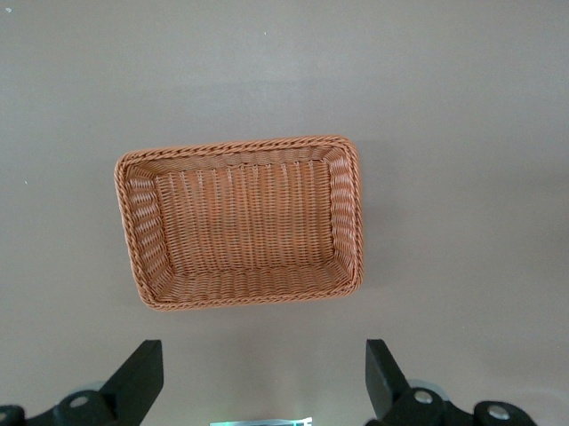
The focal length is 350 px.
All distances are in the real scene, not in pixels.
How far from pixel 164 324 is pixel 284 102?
1.389ft

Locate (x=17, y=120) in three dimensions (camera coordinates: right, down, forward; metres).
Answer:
(-0.407, -0.146, 0.515)

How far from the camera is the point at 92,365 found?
0.612 metres

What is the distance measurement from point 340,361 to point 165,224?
0.391 metres

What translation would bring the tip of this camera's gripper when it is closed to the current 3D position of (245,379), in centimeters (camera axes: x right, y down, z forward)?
(-6.5, 23.5, 46.1)

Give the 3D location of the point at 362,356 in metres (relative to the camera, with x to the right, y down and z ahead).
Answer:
(0.136, 0.253, 0.621)

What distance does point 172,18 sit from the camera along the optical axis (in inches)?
19.28

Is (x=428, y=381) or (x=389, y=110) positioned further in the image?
(x=428, y=381)

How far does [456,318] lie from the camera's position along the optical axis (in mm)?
609

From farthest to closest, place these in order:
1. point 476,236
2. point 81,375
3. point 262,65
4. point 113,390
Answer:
1. point 81,375
2. point 476,236
3. point 262,65
4. point 113,390

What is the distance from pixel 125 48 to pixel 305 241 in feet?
1.303

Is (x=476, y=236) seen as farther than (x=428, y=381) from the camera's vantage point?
No

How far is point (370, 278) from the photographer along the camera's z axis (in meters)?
0.587

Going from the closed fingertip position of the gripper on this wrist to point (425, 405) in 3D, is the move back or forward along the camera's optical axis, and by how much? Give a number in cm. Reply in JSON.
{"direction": "back", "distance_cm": 6.4}

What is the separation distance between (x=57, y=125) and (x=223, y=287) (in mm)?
354

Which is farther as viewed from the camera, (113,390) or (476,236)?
(476,236)

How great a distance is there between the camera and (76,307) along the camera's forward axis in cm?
58.6

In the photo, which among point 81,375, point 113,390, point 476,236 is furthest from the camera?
point 81,375

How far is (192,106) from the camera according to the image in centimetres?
51.8

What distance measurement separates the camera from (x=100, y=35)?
1.615ft

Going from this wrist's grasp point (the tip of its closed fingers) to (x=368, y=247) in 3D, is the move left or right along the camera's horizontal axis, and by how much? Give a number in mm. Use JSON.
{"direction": "right", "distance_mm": 146}

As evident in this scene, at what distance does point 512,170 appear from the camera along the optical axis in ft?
1.811

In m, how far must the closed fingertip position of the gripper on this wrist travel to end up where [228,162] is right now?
0.391

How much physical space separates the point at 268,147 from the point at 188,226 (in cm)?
19.3

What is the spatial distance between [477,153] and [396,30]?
229 millimetres

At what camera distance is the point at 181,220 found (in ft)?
1.820

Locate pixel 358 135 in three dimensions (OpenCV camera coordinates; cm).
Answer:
(11.1, -12.7, 53.4)
